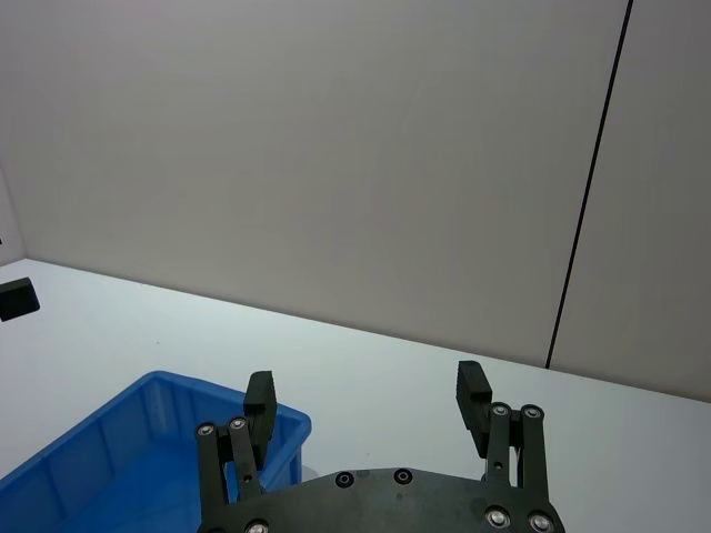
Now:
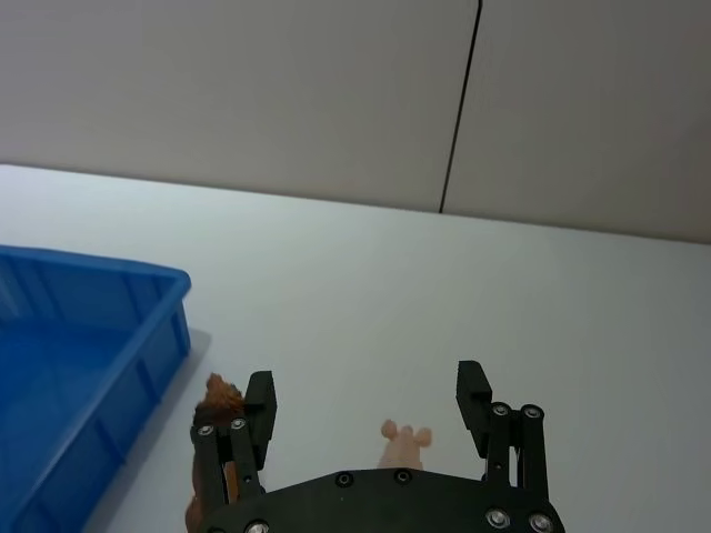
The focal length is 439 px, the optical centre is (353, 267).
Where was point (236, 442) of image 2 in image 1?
on the gripper
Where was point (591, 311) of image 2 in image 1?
out of view
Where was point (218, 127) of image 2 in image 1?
[342, 275]
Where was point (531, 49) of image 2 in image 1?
[639, 226]
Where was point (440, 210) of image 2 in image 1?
[546, 366]
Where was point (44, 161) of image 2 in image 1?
[199, 290]
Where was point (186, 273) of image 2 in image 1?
[308, 417]
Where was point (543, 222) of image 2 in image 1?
[664, 391]
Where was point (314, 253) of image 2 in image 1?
[419, 401]
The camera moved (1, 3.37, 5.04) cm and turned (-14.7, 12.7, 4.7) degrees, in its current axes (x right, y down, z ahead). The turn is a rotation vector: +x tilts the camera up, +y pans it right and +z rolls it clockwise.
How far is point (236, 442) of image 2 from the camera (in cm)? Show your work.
Same point in image 1: it moves with the camera, so can't triangulate
Depth by eye ≈ 14.0 cm
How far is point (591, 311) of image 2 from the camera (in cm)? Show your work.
Same point in image 1: out of view, so can't triangulate
Depth by eye ≈ 42.6 cm
